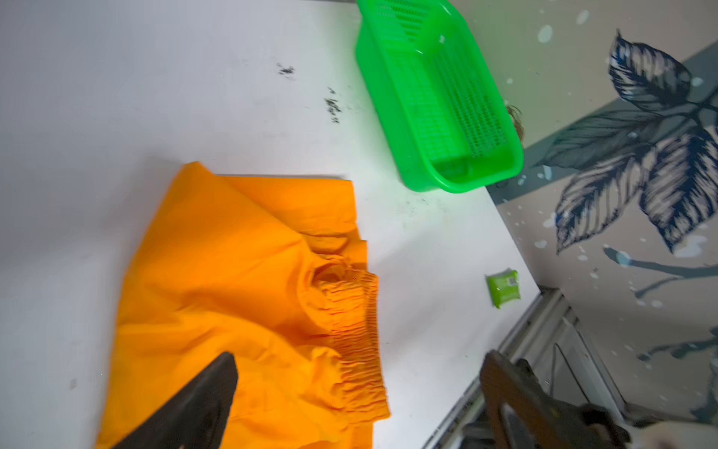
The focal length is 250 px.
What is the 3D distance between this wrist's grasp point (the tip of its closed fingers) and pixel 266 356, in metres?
0.161

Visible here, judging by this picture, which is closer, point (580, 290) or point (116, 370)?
point (116, 370)

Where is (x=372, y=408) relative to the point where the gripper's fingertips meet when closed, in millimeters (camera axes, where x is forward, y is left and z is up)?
(143, -15, -116)

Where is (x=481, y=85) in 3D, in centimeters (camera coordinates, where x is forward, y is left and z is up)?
(51.1, -25.2, 25.1)

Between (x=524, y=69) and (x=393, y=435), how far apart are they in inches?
24.44

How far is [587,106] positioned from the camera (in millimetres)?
434

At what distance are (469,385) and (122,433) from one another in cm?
43.0

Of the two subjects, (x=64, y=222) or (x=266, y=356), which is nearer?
(x=266, y=356)

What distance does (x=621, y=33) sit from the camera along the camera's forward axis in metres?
0.377

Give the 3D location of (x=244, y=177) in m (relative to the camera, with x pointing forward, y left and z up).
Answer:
(0.342, 0.153, 0.053)

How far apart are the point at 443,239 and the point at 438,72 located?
0.363 m

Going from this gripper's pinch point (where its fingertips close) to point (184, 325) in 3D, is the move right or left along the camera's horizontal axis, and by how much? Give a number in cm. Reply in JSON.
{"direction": "left", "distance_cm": 14.6}

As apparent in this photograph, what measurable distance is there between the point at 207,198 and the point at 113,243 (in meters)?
0.107

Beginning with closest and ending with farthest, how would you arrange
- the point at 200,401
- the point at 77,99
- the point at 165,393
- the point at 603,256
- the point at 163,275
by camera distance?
the point at 200,401 → the point at 165,393 → the point at 163,275 → the point at 77,99 → the point at 603,256

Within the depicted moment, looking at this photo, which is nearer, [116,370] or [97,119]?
[116,370]

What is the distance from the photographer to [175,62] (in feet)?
1.118

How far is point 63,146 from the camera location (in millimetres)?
266

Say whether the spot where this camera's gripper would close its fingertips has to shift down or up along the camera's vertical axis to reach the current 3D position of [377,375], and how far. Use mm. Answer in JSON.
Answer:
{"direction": "down", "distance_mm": 95}

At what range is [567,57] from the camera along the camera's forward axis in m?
0.433

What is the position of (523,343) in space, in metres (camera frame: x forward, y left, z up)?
(0.481, -0.316, -0.222)

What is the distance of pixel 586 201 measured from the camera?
1.578ft

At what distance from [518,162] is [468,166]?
9.9 centimetres

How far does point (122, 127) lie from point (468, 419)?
1.949 ft

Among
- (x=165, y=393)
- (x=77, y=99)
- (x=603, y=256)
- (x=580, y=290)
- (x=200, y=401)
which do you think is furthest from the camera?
(x=580, y=290)

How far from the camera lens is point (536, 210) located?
55.9 centimetres

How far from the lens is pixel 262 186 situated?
337mm

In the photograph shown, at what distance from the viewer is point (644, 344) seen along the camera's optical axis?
490 millimetres
